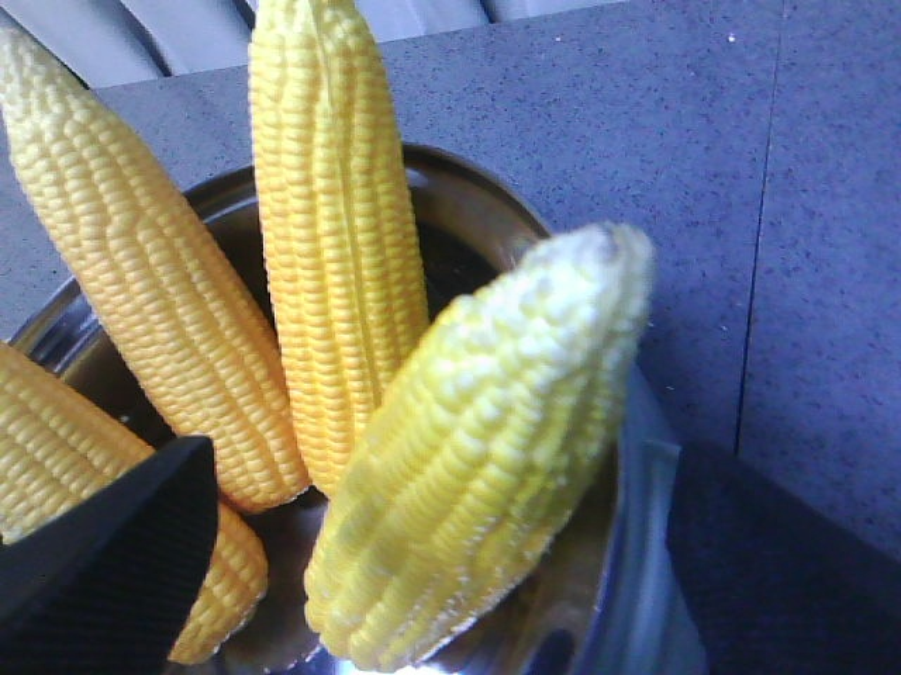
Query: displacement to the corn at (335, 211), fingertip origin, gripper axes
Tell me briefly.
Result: Roughly 1.2in to the left, 1.1in up and 3.6in forward.
